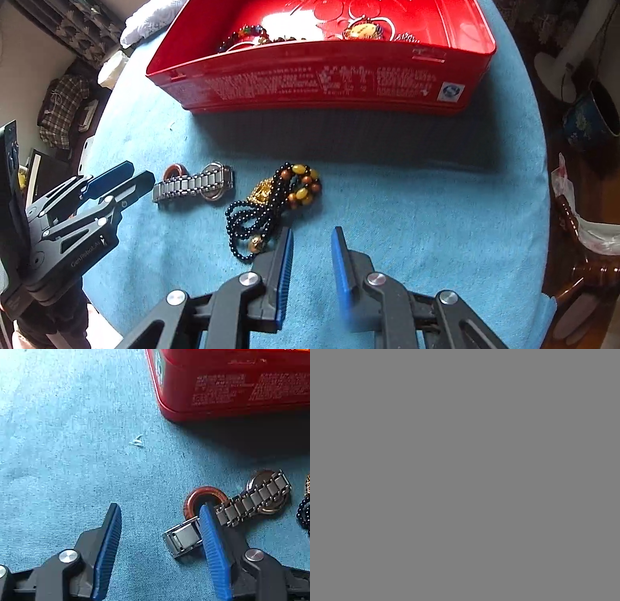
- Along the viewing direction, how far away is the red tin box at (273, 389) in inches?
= 5.9
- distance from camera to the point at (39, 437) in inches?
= 6.5
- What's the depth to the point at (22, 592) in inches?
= 2.7
